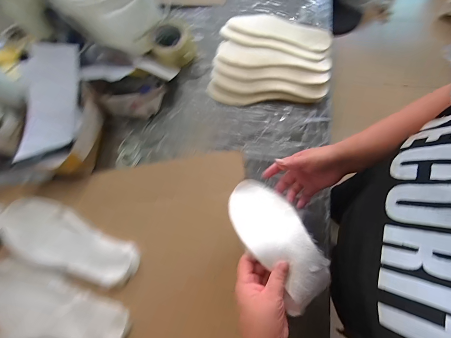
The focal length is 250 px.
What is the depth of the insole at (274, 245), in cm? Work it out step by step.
Opposite edges: (240, 181), (314, 298)
Real span ≈ 21.8 cm
Span in pixels = √((314 − 240)² + (298 − 181)²) = 138 px
Distance from the camera = focal length × real span / span in pixels = 250 × 21.8 / 138 = 39.5 cm
